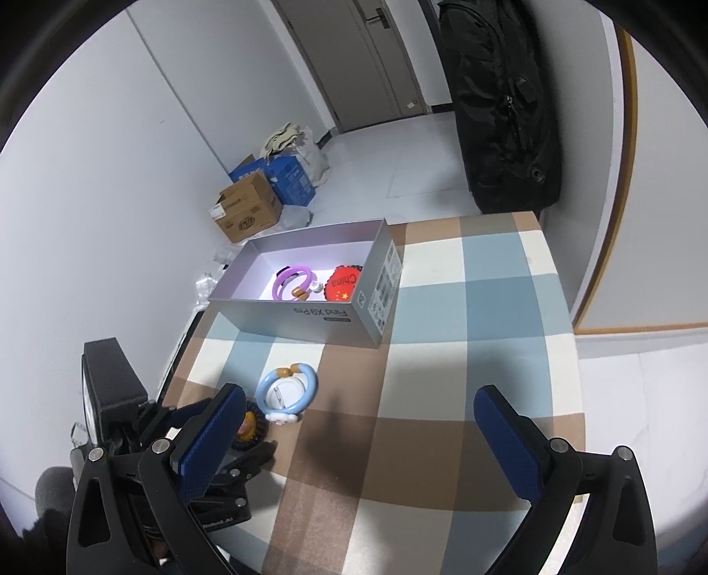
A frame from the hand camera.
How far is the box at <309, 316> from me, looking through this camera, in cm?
21.5
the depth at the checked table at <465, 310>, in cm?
21.7
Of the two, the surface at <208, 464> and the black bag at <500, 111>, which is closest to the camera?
surface at <208, 464>
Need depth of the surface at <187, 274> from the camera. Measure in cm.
100.5
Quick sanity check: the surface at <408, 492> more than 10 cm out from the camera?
Yes
